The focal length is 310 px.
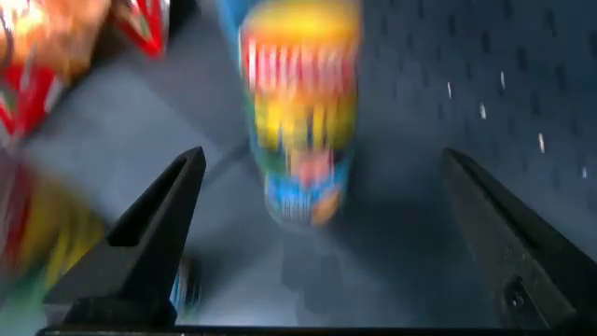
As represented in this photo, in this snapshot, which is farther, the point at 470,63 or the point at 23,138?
the point at 23,138

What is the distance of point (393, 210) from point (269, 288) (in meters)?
0.110

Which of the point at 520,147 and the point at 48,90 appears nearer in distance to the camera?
the point at 520,147

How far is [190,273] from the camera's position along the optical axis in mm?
222

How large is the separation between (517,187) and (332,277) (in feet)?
0.555

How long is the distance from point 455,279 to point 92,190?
28.9cm

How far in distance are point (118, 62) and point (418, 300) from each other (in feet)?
1.189

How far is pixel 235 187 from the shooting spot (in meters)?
0.255

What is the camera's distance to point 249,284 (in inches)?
8.58

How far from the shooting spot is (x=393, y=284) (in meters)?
0.216

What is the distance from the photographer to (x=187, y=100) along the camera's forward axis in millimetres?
306

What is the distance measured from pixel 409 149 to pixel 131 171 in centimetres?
24.1

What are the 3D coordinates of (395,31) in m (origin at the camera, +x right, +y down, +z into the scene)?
(0.083, -0.117, 0.262)

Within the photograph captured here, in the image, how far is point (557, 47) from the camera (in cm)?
18.9

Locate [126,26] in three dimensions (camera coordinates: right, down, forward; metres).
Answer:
(-0.180, -0.152, 0.329)

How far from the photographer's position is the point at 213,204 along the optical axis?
24.8 centimetres

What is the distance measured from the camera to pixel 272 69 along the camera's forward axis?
0.097m

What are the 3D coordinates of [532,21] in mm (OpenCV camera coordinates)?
(144, -90, 189)

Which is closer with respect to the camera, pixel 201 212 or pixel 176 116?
pixel 201 212

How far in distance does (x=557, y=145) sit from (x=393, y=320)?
0.175 m

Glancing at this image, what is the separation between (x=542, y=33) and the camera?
19.0 cm
